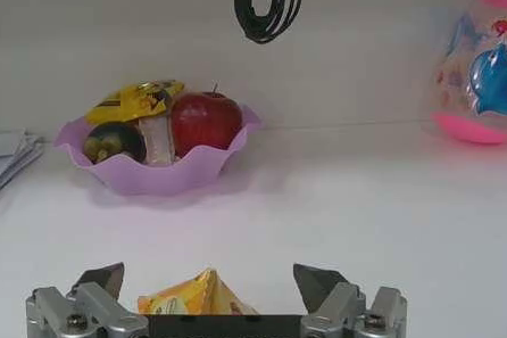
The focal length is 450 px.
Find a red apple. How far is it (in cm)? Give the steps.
Location: (205, 118)
Edges: (172, 127), (241, 114)
Apparent size = √((241 − 172)² + (127 − 114)²) = 70 px
Real size ≈ 7.4 cm
Distance from the camera = focal length × real size ÷ apparent size = 450 × 7.4 ÷ 70 = 47.6 cm
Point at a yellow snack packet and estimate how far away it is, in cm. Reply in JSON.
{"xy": [146, 99], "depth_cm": 48.5}
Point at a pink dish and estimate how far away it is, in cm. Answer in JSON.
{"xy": [126, 176], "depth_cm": 41.9}
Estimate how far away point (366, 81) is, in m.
0.565
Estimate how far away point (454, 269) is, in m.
0.322
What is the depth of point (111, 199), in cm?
45.2
